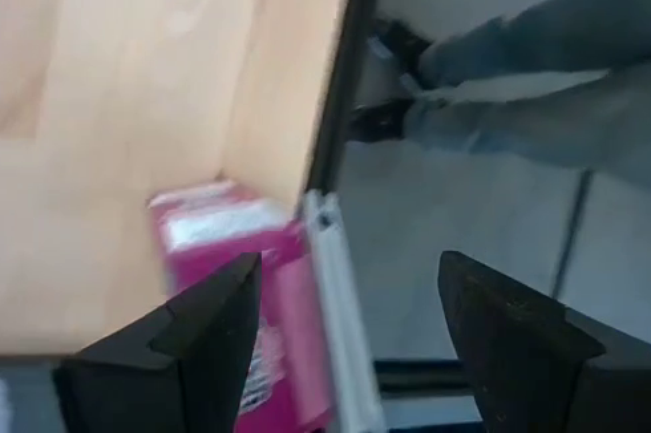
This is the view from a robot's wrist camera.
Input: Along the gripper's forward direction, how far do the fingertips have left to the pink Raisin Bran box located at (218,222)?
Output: 1.4 inches
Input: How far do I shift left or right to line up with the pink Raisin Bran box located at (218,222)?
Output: 1.7 inches to the left
